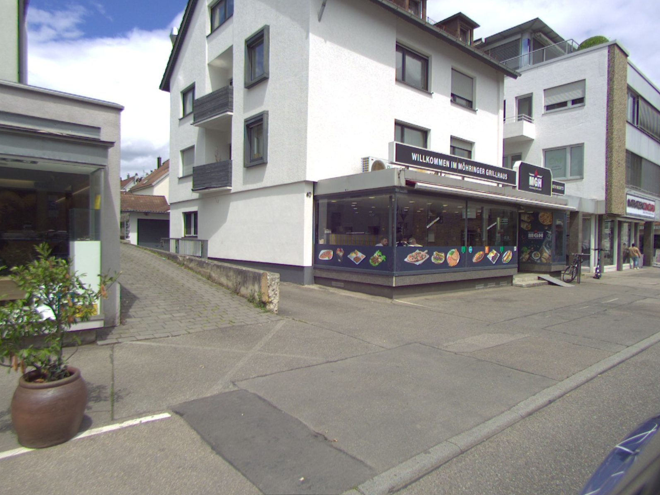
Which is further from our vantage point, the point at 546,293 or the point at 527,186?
the point at 527,186

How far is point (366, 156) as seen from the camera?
1263cm

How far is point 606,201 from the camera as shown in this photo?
21022mm

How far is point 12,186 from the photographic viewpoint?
9246mm

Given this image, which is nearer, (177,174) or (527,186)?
(527,186)

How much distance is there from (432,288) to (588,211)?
48.8 ft

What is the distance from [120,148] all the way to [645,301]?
1294cm

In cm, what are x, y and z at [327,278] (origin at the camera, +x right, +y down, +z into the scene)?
(-9, 86, 1196)

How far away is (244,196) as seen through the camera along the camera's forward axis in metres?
14.5

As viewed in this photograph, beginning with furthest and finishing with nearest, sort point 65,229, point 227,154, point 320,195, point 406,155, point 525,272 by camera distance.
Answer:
1. point 65,229
2. point 227,154
3. point 525,272
4. point 320,195
5. point 406,155

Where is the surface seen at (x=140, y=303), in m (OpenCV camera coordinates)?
(-3.25, 0.93, 6.82)

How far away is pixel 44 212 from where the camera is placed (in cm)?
976

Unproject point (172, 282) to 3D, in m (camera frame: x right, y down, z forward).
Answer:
(-3.36, 0.72, 8.52)

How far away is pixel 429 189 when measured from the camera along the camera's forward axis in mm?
10908

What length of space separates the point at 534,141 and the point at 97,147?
23.7m

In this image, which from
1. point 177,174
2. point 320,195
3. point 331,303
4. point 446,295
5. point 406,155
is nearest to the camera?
point 331,303

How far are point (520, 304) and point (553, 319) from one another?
1879 millimetres

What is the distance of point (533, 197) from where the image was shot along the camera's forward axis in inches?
580

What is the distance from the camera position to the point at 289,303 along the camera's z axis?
29.1 feet

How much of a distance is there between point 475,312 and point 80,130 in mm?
7635

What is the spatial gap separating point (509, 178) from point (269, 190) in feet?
25.7

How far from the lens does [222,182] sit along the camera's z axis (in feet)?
56.8

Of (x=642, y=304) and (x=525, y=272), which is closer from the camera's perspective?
(x=642, y=304)
